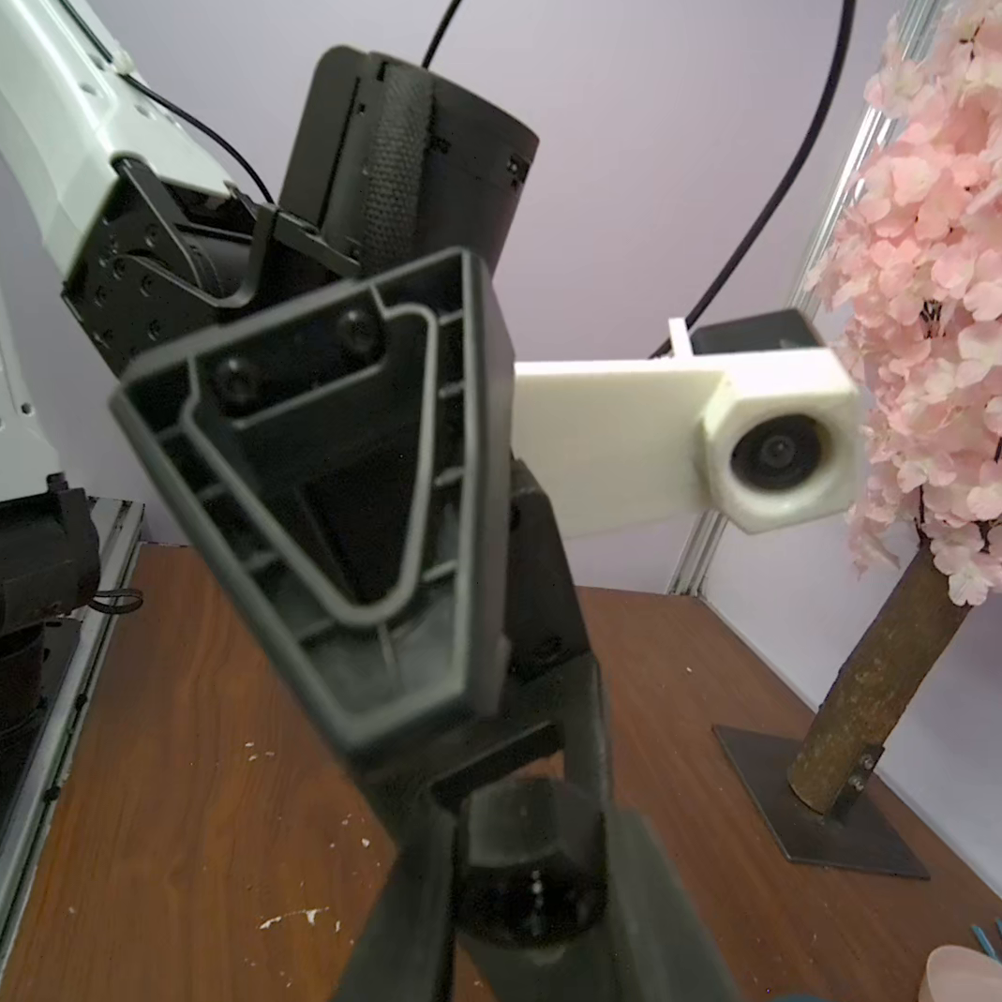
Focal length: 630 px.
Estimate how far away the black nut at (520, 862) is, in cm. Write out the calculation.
Physical size ≈ 1.9 cm
Opposite edges: (460, 862), (605, 862)
Size in pixels = 605 - 460 = 145 px
Depth = focal length * physical size / size in pixels = 630 * 1.9 / 145 = 8.3 cm
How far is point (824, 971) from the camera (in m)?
0.42
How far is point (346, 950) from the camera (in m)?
0.35
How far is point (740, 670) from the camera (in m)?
0.79
